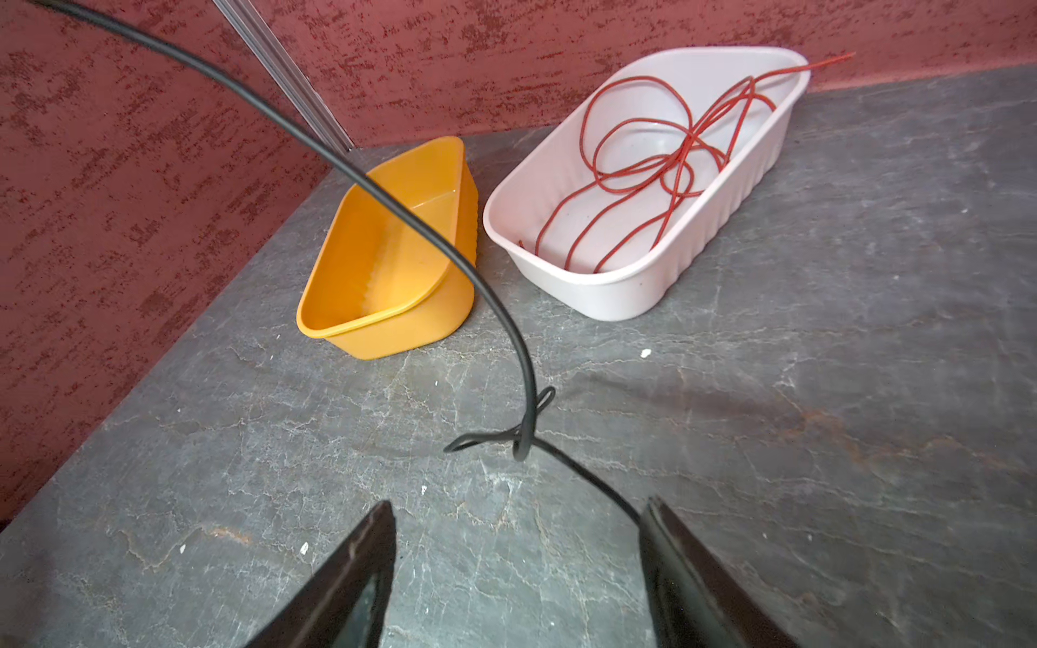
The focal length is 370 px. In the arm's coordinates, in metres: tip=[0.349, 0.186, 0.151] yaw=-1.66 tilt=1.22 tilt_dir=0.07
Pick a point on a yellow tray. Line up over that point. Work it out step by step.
Yellow tray: at (372, 262)
Spot straight below the gripper: (611, 589)
Offset right in the image ≈ -0.224 m
Offset up in the image ≈ 0.313 m
Image right, in the arm's axes = (cos(yaw), sin(yaw)) = (cos(-1.66), sin(-1.66)) = (-0.089, -0.996)
Image up, in the arm's axes = (-sin(yaw), cos(yaw)) = (0.996, -0.089)
Move = offset right × image right + offset up × image up = -0.224 × (-0.089, -0.996) + 0.313 × (0.996, -0.089) = (0.332, 0.195) m
New position = tip + move = (0.349, 0.186) + (0.332, 0.195) = (0.681, 0.381) m
Length of the move = √(0.332² + 0.195²) = 0.385 m
Already lined up (within 0.02 m)? 0.385 ≥ 0.02, so no
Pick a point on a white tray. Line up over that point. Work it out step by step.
White tray: at (617, 293)
Spot straight below the gripper: (611, 589)
Offset right in the image ≈ 0.040 m
Offset up in the image ≈ 0.139 m
Image right, in the arm's axes = (cos(yaw), sin(yaw)) = (cos(-1.66), sin(-1.66)) = (-0.089, -0.996)
Image up, in the arm's axes = (-sin(yaw), cos(yaw)) = (0.996, -0.089)
Move = offset right × image right + offset up × image up = 0.040 × (-0.089, -0.996) + 0.139 × (0.996, -0.089) = (0.135, -0.052) m
New position = tip + move = (0.349, 0.186) + (0.135, -0.052) = (0.484, 0.134) m
Length of the move = √(0.135² + (-0.052)²) = 0.145 m
Already lined up (within 0.02 m)? 0.145 ≥ 0.02, so no
